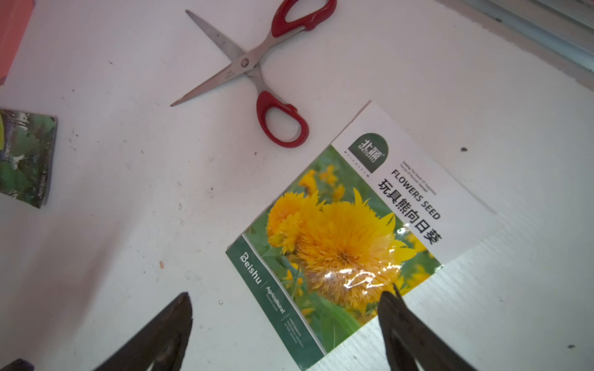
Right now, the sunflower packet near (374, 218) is 9 cm from the gripper tips.
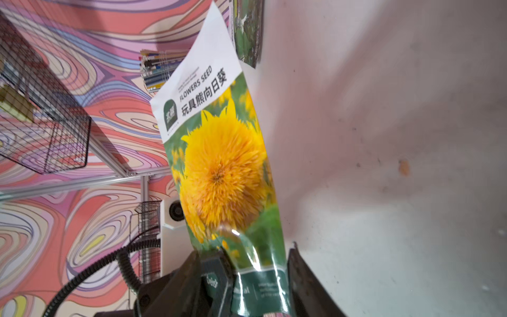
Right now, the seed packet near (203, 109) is 9 cm from the gripper tips.
